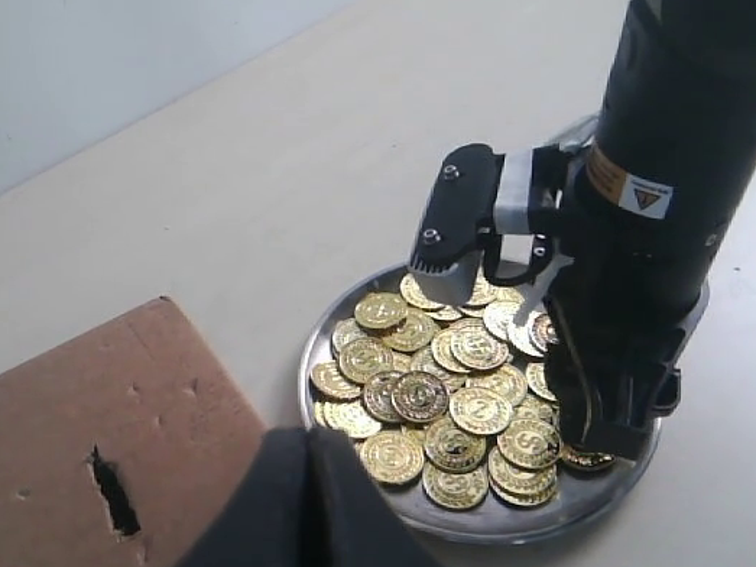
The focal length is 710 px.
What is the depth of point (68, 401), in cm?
32.0
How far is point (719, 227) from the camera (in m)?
0.271
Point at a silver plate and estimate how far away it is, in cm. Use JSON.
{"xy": [587, 496], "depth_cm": 37.0}
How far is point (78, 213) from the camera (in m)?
0.600
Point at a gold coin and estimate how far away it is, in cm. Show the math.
Pixel: (480, 410)
Endpoints: (450, 411), (512, 411)
Size in the image = 512 - 450 = 62 px
Real size ≈ 3.5 cm
Distance from the camera = focal length × real size / size in the image = 710 × 3.5 / 62 = 40.1 cm
